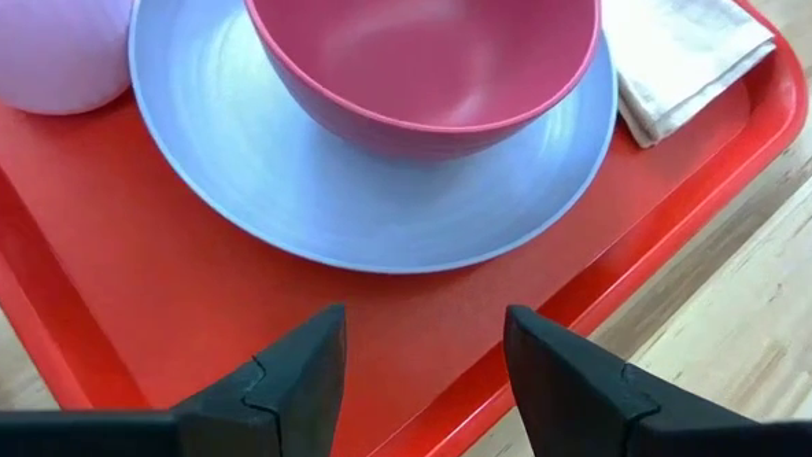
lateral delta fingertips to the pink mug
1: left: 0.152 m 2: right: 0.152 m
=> 1: left: 0.152 m
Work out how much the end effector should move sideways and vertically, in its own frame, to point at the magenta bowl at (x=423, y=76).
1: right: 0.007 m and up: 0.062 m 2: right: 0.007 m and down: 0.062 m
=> 1: right: 0.007 m and up: 0.062 m
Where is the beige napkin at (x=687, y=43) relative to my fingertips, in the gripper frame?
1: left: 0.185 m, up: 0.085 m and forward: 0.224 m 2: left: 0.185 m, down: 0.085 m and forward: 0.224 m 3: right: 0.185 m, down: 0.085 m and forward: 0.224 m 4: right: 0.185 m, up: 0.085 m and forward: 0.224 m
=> 4: right: 0.185 m, up: 0.085 m and forward: 0.224 m
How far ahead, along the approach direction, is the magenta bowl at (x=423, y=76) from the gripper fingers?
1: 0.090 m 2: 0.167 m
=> 2: 0.167 m
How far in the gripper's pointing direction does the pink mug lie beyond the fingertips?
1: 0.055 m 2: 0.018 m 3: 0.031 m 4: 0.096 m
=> 4: 0.096 m
